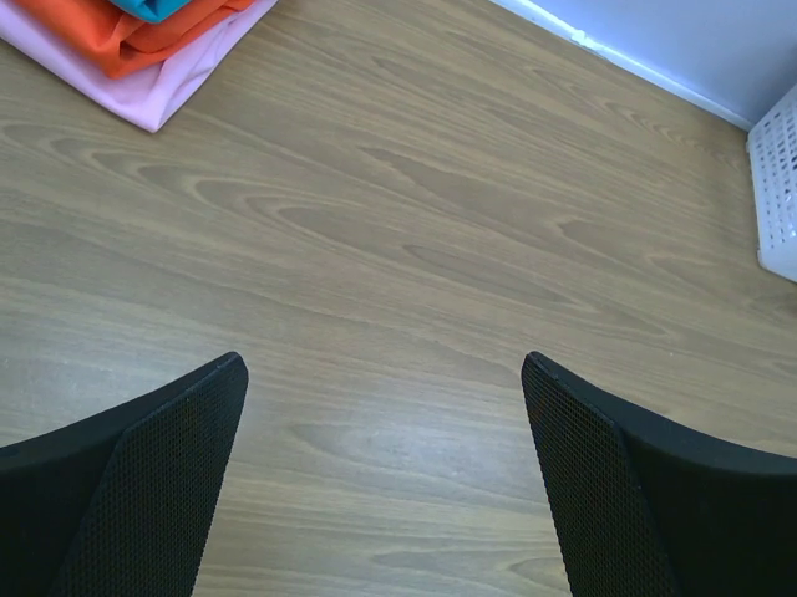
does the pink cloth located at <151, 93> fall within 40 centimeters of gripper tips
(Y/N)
Y

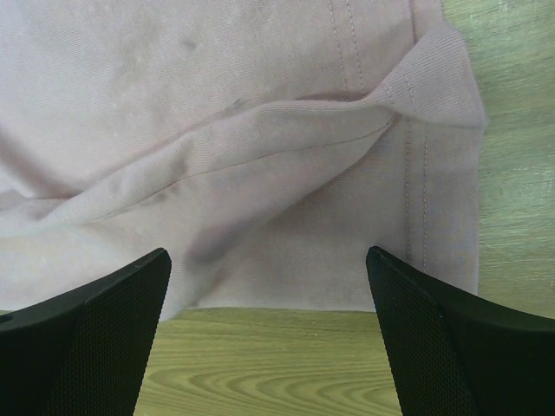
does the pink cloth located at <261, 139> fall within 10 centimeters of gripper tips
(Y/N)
Y

